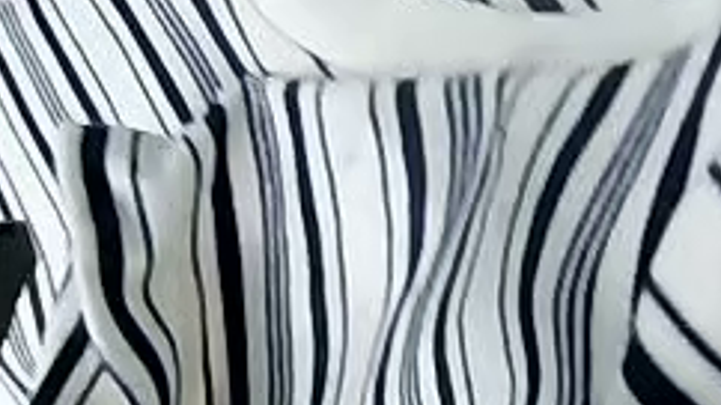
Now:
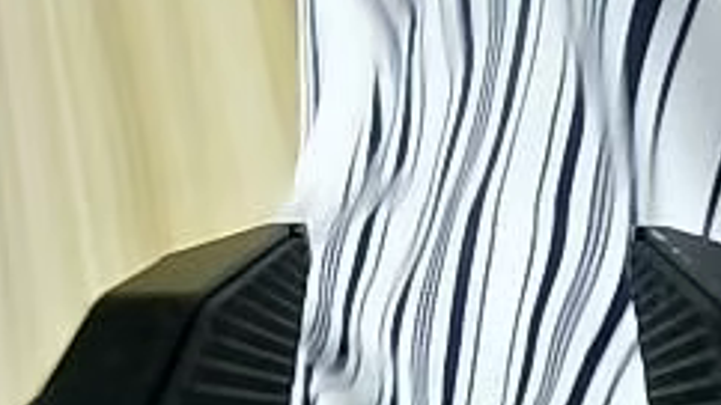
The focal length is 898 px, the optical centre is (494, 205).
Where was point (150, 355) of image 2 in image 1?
on the gripper
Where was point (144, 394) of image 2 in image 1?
on the gripper
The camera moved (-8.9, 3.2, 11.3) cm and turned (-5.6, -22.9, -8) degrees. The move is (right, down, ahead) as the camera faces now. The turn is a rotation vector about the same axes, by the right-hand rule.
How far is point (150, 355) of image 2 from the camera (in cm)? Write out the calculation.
Match in image 1: it moves with the camera, so can't triangulate
Depth ~ 6.6 cm
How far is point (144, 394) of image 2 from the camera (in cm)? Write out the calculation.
Match in image 1: it moves with the camera, so can't triangulate
Depth ~ 6.3 cm
